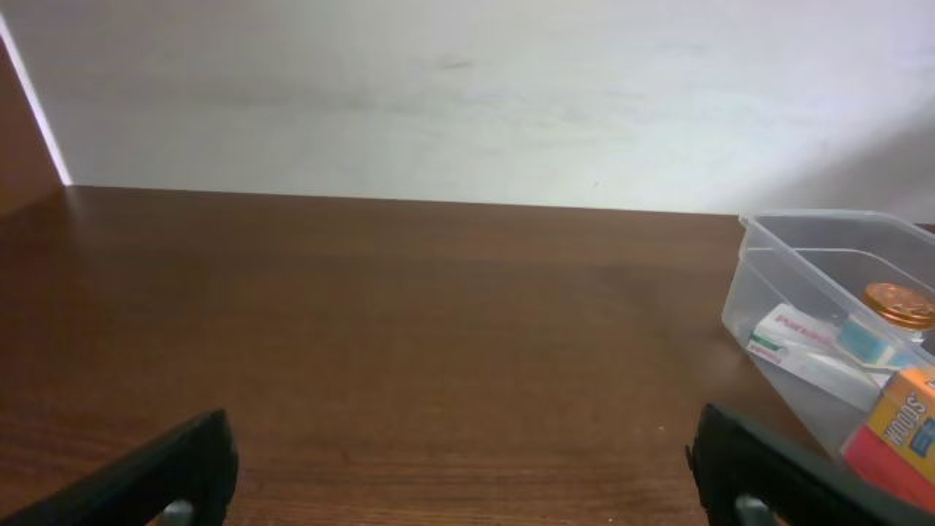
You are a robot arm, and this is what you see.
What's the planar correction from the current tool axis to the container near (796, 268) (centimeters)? Right by 22.9 centimeters, then down by 7.4 centimeters.
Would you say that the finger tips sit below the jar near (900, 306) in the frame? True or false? True.
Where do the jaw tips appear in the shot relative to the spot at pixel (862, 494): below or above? Above.
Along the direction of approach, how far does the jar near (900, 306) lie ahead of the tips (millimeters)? 201 millimeters.
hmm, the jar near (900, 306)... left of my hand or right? Right.
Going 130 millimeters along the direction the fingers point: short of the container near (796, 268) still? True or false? True.
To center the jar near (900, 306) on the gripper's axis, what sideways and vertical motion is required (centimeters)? Right by 29.2 centimeters, then down by 9.2 centimeters.
